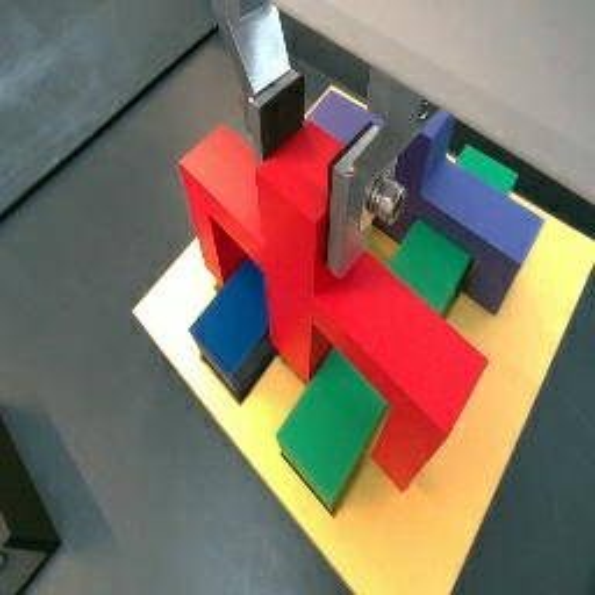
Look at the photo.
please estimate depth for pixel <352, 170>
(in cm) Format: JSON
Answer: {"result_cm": 11}
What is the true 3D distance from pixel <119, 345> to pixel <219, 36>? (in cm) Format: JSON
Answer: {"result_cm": 34}
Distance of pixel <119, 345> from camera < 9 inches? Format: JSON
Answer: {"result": false}
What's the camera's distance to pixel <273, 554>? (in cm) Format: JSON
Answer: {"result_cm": 24}
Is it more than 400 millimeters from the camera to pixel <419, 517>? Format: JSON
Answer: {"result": false}
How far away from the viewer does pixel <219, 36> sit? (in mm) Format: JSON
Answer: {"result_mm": 480}
